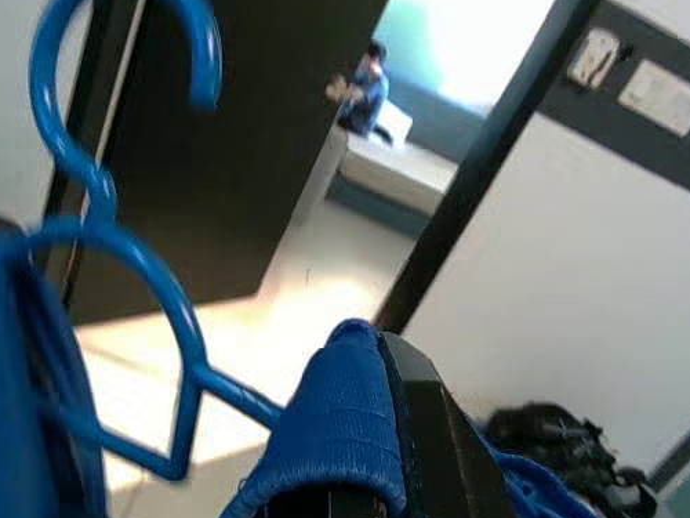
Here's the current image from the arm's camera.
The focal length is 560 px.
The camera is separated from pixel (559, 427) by 42.1 inches.
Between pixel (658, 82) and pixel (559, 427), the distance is 25.2 inches.
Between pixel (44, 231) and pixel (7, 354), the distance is 1.1 inches.
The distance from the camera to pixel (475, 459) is 2.8 inches.
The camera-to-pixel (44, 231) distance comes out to 4.8 inches.
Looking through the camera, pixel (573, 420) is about 43.7 inches away.
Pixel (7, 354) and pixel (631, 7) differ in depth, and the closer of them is pixel (7, 354).
